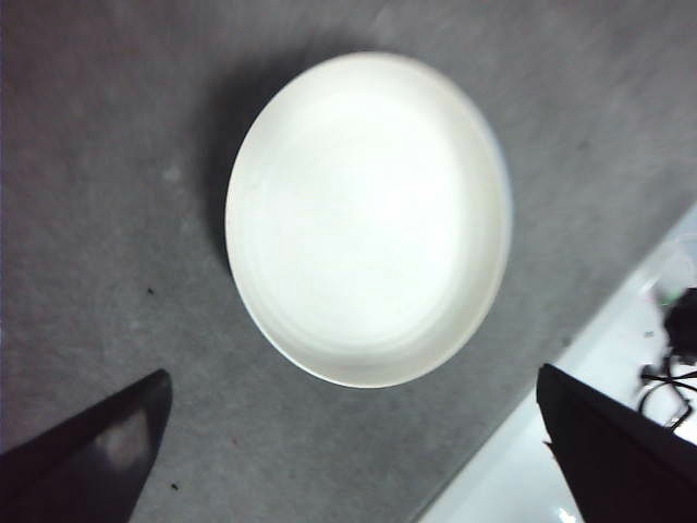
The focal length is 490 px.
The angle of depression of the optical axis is 68°.
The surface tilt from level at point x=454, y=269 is 20°.
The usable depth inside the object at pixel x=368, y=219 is 2.1cm.
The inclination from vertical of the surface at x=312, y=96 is 55°.
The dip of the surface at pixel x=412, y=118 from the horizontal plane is 18°.
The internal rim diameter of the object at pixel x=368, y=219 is 19.6cm.
